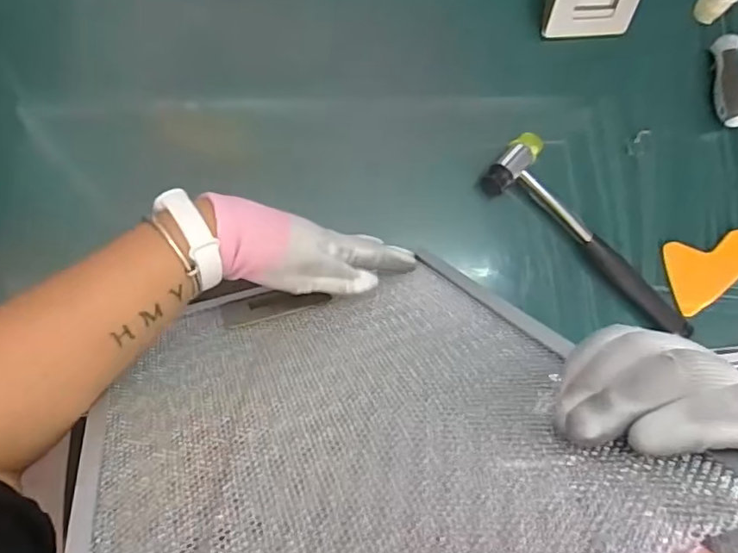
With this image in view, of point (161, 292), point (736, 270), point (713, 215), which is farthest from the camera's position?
point (713, 215)

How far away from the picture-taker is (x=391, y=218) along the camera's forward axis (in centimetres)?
89.8

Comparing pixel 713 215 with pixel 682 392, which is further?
pixel 713 215

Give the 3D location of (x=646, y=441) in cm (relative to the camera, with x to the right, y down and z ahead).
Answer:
(11.0, 6.7, 22.3)

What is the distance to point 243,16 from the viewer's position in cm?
72.9

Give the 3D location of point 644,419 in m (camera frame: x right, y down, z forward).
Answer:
(0.110, 0.058, 0.225)

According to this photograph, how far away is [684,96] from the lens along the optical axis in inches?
29.84

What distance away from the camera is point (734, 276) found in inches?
21.95

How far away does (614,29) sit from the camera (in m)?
0.571

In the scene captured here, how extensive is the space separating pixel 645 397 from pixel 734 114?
465 millimetres

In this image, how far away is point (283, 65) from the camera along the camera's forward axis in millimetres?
780

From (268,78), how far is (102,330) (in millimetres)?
565

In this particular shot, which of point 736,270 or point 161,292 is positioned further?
point 736,270

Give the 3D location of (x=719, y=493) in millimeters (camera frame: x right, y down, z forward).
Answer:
(125, 79, 201)

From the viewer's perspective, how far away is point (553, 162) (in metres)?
0.965

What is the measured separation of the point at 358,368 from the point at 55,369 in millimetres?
178

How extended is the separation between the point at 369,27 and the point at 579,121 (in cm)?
36.9

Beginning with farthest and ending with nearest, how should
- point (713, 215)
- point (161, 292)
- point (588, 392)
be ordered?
point (713, 215)
point (161, 292)
point (588, 392)

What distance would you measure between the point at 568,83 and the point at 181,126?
0.600m

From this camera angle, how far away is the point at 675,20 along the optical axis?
0.767m

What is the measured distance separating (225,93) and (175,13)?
0.116 meters

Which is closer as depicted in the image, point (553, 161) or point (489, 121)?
point (489, 121)

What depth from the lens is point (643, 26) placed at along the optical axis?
0.812 metres
